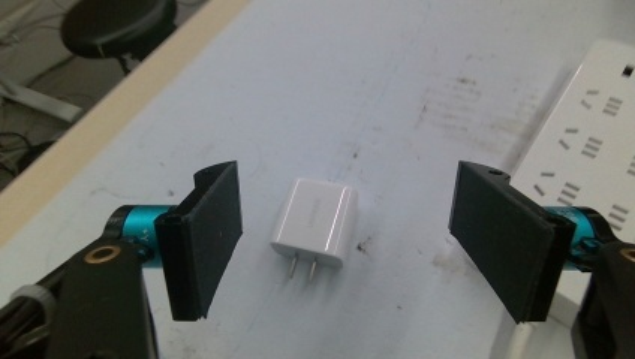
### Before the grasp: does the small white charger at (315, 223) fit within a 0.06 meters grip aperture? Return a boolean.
true

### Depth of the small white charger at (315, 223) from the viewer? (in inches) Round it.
approx. 8 inches

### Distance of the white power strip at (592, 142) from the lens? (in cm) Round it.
approx. 21 centimeters

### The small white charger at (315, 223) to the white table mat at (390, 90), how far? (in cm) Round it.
approx. 15 centimeters

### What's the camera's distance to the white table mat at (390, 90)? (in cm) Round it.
approx. 29 centimeters

